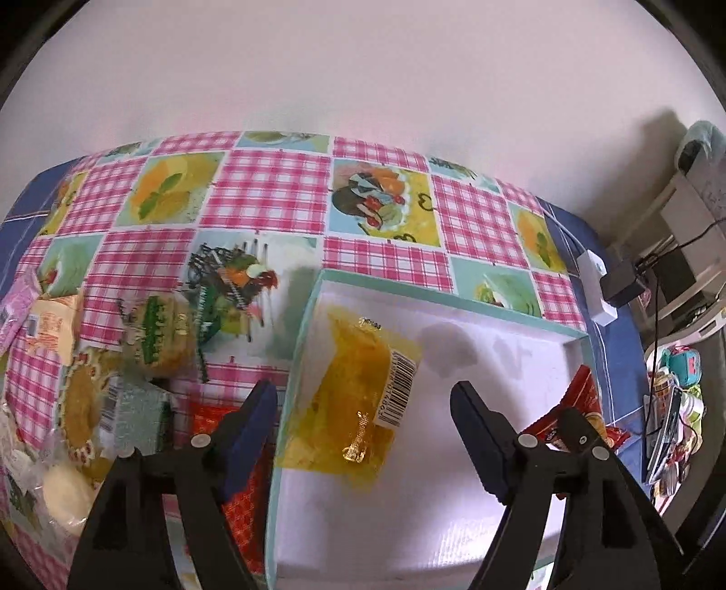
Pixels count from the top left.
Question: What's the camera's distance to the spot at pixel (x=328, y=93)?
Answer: about 26.5 cm

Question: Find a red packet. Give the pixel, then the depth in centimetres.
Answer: (x=581, y=405), 13.7 cm

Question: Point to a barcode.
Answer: (x=397, y=389)

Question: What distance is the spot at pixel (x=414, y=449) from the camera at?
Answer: about 18.1 cm

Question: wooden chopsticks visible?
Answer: nope

